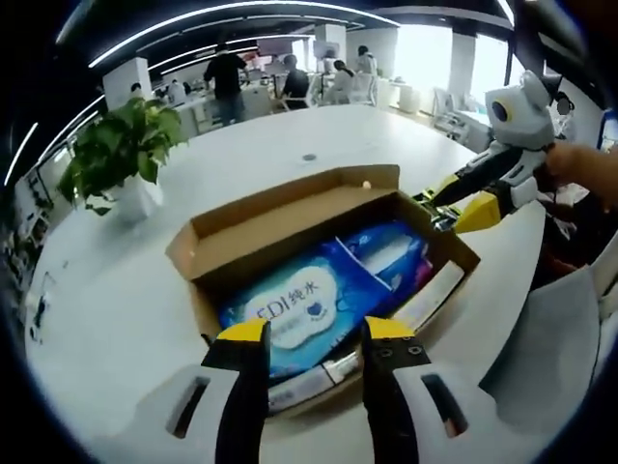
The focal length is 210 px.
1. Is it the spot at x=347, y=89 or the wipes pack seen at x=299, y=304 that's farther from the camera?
The spot at x=347, y=89, I'd say.
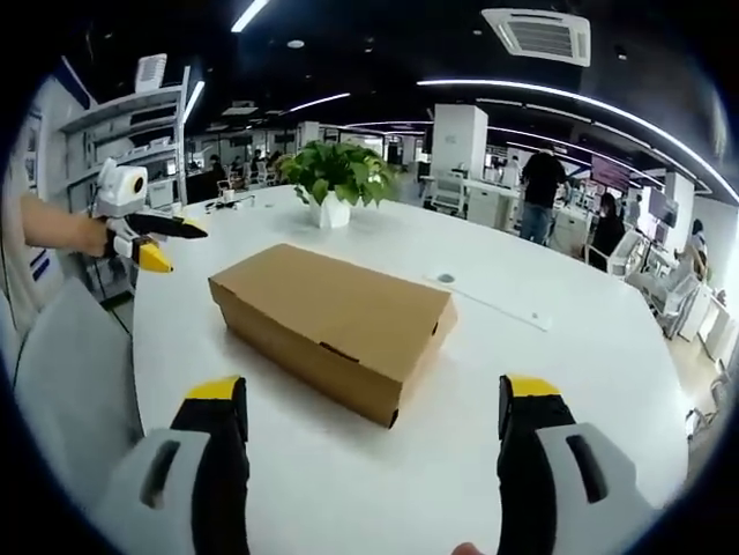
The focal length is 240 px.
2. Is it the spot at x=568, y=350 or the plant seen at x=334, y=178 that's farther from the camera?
The plant seen at x=334, y=178, I'd say.
